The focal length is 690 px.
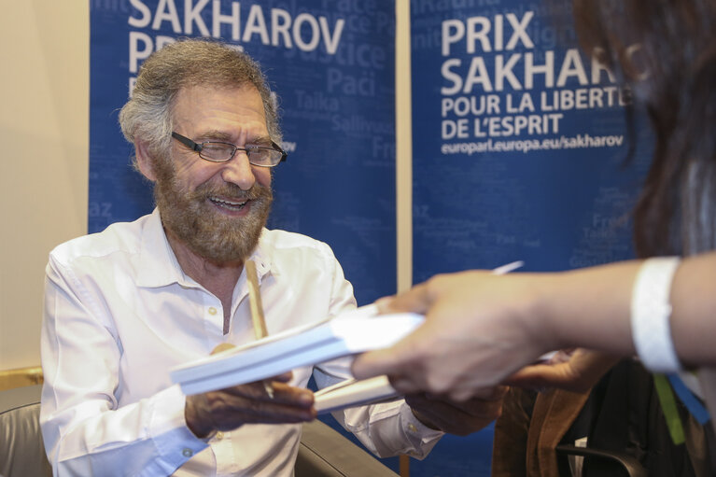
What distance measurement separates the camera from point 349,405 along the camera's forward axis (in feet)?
3.63

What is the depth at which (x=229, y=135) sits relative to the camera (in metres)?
1.89

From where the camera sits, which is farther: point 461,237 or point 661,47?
point 461,237

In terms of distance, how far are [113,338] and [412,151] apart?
211cm

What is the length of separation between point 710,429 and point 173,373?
1.30 metres

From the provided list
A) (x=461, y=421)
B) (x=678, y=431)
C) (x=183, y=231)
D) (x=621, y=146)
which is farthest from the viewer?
(x=621, y=146)

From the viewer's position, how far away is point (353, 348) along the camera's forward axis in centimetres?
70

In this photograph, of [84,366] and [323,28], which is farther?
[323,28]

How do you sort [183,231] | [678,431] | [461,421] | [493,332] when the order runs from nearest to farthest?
[493,332] < [678,431] < [461,421] < [183,231]

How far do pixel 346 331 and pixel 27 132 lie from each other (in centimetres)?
226

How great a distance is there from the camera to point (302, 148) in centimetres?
312

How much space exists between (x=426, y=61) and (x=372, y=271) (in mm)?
1069

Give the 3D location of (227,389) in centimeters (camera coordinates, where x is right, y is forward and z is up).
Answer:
(-19, 102, -22)

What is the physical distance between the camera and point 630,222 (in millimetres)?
786

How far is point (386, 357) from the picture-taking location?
0.69 m

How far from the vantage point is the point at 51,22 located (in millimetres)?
2596

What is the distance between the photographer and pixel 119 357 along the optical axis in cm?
172

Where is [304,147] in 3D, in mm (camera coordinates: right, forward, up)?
(-242, 3125, 411)

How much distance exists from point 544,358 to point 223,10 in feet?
7.58

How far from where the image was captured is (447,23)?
330 cm

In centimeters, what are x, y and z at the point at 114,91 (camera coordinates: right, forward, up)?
(-92, 260, 56)

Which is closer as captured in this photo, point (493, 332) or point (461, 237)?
point (493, 332)

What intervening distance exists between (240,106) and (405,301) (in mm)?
1299
